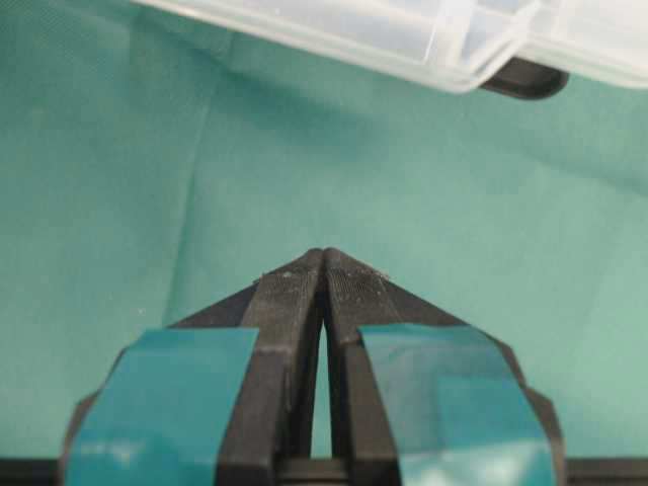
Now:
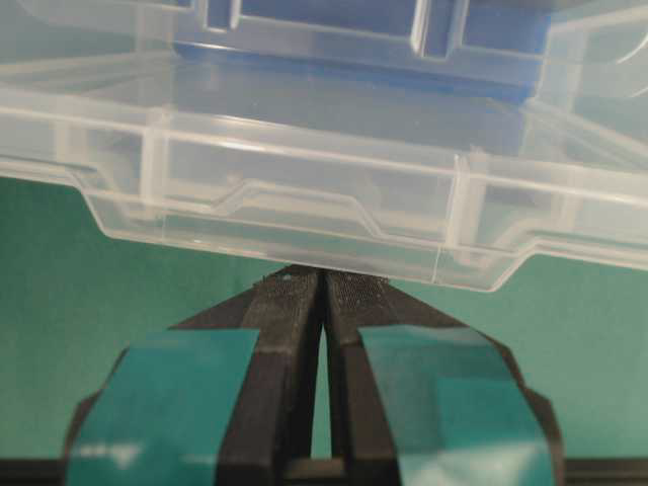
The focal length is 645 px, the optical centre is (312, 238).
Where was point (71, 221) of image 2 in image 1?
[28, 90]
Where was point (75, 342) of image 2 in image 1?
[13, 224]
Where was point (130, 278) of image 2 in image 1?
[82, 161]
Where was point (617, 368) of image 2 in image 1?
[567, 313]
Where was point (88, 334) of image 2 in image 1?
[29, 217]
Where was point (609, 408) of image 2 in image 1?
[554, 355]
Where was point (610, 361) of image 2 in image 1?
[560, 306]
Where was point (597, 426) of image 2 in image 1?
[540, 373]
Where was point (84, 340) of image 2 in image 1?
[23, 223]
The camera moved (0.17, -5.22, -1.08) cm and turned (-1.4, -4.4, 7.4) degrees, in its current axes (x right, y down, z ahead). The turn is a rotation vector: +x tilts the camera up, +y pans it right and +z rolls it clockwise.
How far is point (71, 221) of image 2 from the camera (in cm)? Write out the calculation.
In image 1: (28, 90)
Lens distortion: small
Without the rotation = (28, 90) rotated by (1.4, 4.4, -7.4) degrees = (67, 112)
Parallax in y = 112 - 221 = -109 px
Pixels from centre = 112 - 238 = -126 px
Depth = (focal length · move down - pixels from centre · move ahead) / parallax = (645 · (-5.22) - (-126) · (-1.08)) / (-109) = (-3366.9 - 136.08) / (-109) = -3502.98 / (-109) = 32.1 cm
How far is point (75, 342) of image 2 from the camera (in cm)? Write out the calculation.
In image 1: (13, 224)
Lens distortion: small
Without the rotation = (13, 224) rotated by (1.4, 4.4, -7.4) degrees = (71, 243)
Parallax in y = 243 - 342 = -99 px
Pixels from centre = 243 - 238 = 5 px
Depth = (focal length · move down - pixels from centre · move ahead) / parallax = (645 · (-5.22) - 5 · (-1.08)) / (-99) = (-3366.9 - (-5.4)) / (-99) = -3361.5 / (-99) = 34.0 cm
